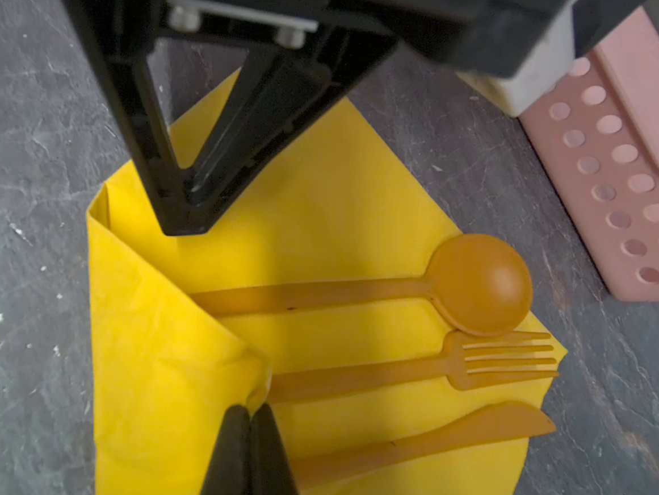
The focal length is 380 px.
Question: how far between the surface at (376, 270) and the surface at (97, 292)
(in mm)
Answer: 108

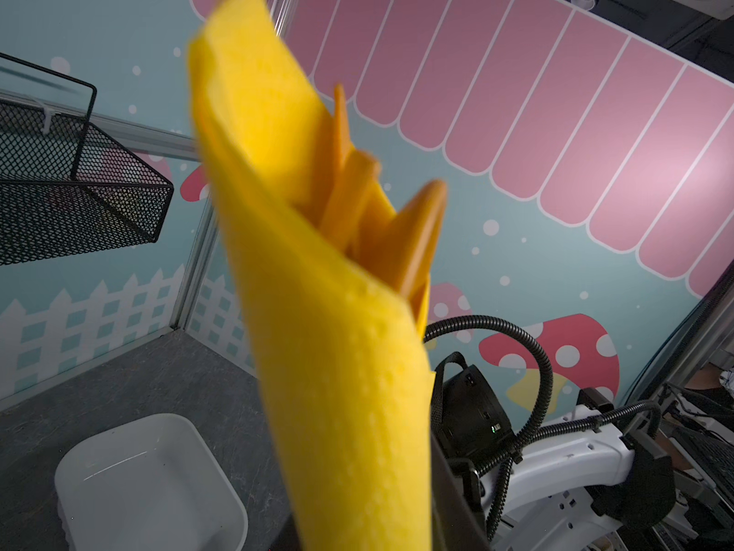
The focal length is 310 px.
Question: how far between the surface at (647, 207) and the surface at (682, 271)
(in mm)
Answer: 138

